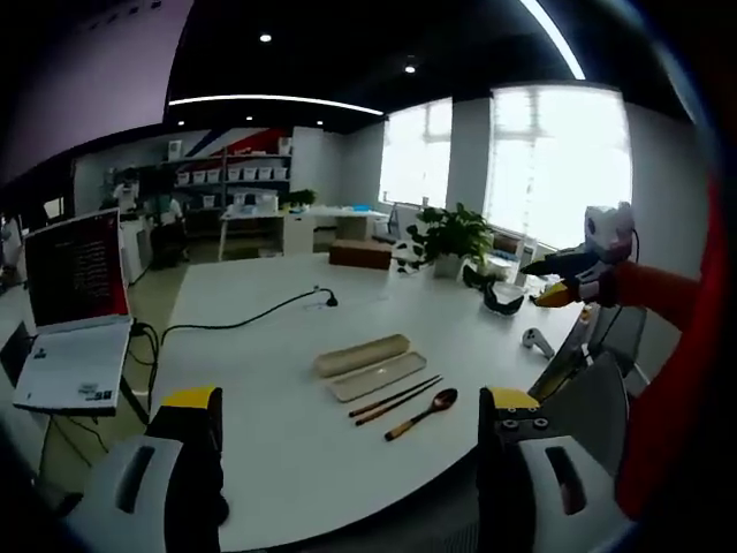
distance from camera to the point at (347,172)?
5.97 meters
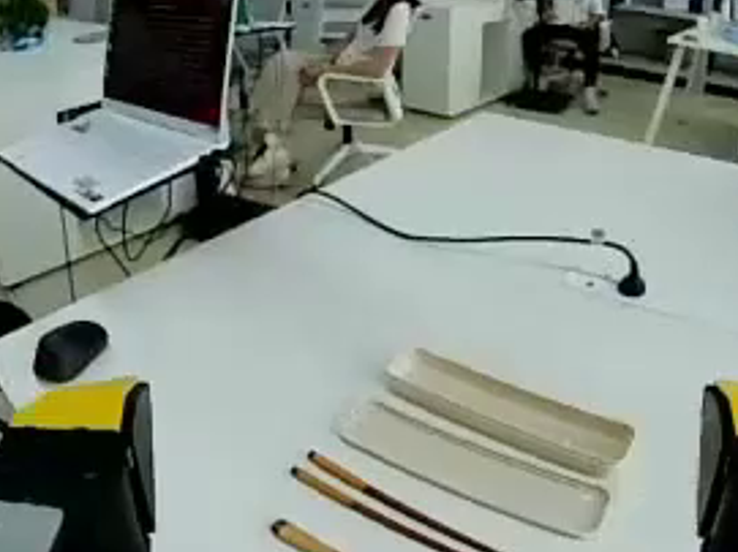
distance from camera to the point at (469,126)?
1.26 meters
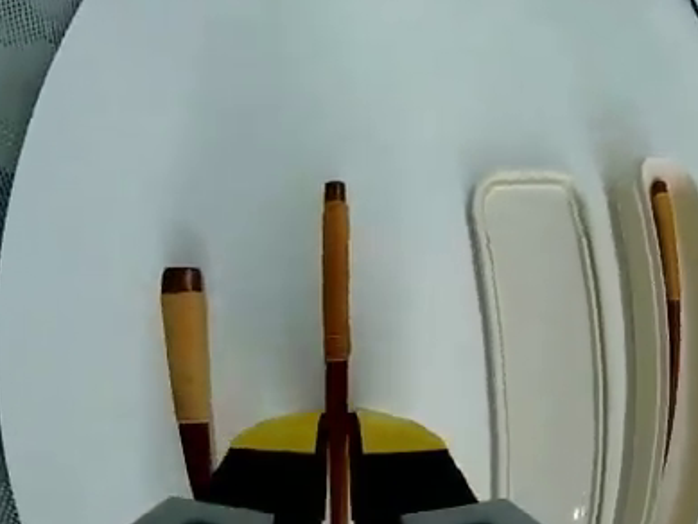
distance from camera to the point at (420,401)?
0.13 meters
